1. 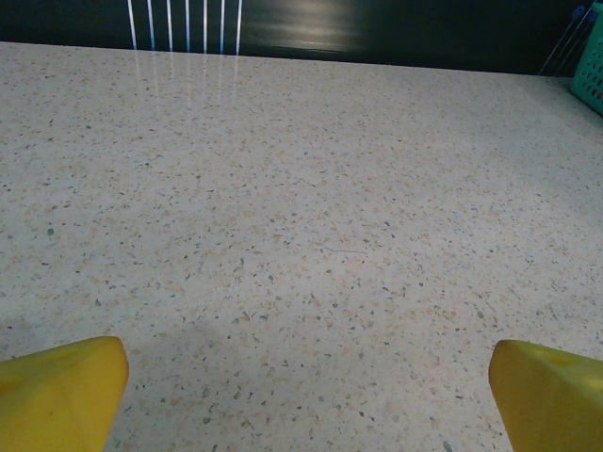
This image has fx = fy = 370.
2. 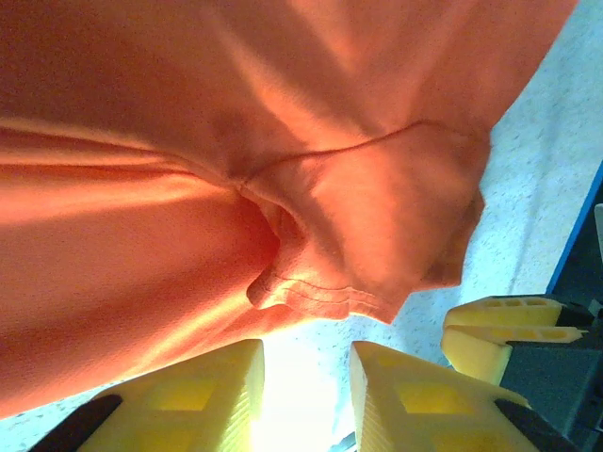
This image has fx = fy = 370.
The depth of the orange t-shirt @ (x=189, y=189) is 0.137m.
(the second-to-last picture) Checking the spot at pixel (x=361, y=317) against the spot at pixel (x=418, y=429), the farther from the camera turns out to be the spot at pixel (x=361, y=317).
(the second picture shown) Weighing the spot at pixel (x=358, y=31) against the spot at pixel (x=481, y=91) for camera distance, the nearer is the spot at pixel (x=358, y=31).
